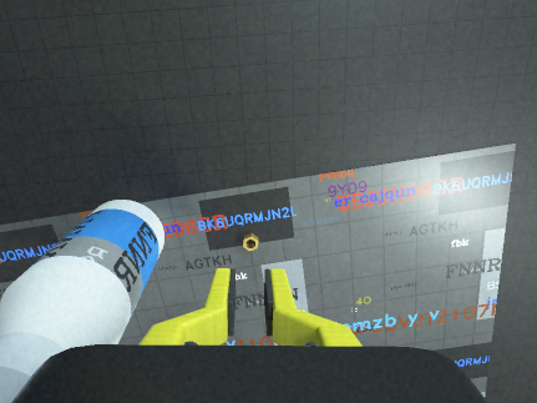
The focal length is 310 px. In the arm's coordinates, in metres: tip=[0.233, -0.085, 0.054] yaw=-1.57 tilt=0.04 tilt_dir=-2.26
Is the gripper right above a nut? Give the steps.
Nut: at (251, 246)
Where the gripper would land: (247, 230)
Error right in the picture ≈ 0.003 m
Error up in the picture ≈ -0.010 m
Picture right, in the arm's axes = (cos(yaw), sin(yaw)) = (cos(-1.57), sin(-1.57)) = (0.001, -1.000)
Picture up, in the arm's axes = (-sin(yaw), cos(yaw)) = (1.000, 0.001)
Move = error right * picture right + error up * picture up = 0.003 * (0.001, -1.000) + (-0.010) * (1.000, 0.001) = (-0.010, -0.003) m
Goal = tip + move = (0.233, -0.085) + (-0.010, -0.003) = (0.223, -0.088) m
Distance to move = sqrt((-0.010)^2 + (-0.003)^2) = 0.010 m
Lined up (within 0.02 m)? 0.010 < 0.02, so yes
